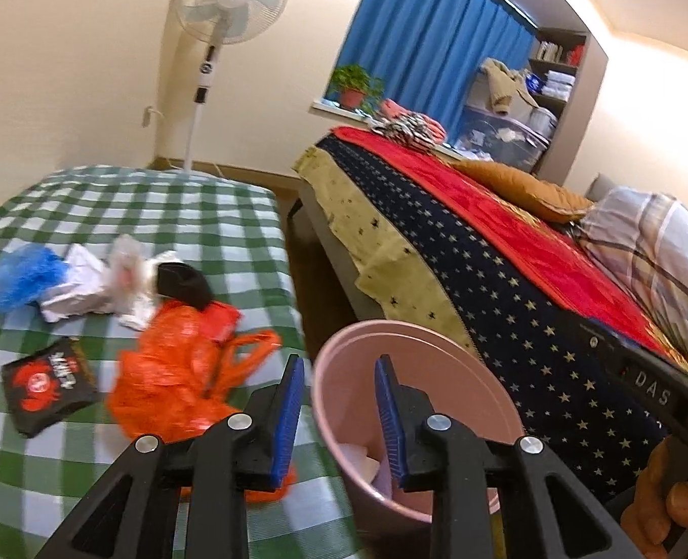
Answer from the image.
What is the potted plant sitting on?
The windowsill
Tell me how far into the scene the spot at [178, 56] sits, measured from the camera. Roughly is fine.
about 1035 mm
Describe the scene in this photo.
A gripper with two black and blue jaws is held in a bedroom, near a table with a green and white checked cloth. Crumpled bags and wrappers, including an orange plastic bag, lie on the cloth, and a pink bin stands beside the table. Behind are a bed with a red and star-patterned cover, a blue curtain, a fan and some shelves.
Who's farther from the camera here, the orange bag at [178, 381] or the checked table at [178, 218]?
the checked table
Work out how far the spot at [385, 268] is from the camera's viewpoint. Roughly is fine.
about 575 mm
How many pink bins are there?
One
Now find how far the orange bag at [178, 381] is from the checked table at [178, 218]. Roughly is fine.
about 316 mm
